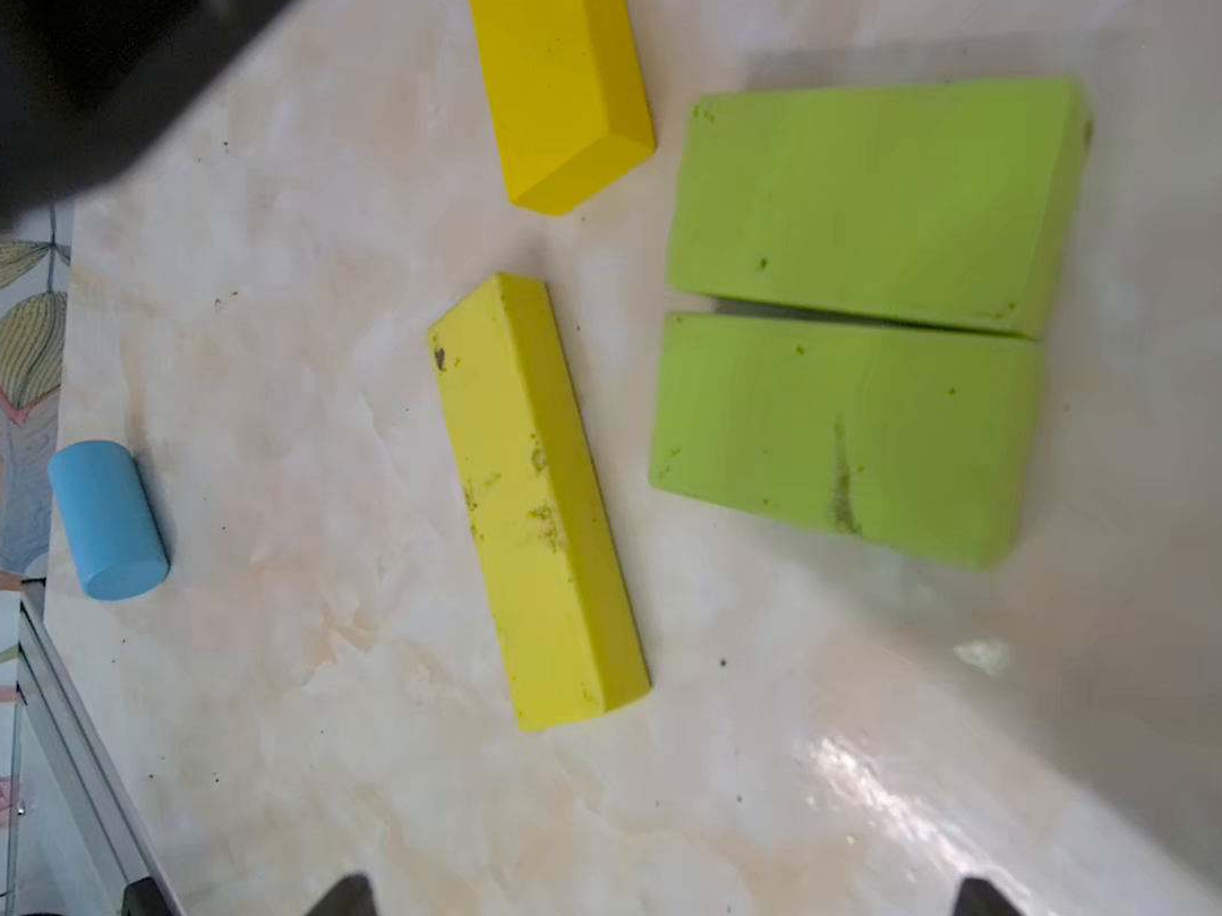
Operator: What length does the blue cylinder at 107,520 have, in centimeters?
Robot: 6.3
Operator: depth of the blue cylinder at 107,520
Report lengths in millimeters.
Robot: 302
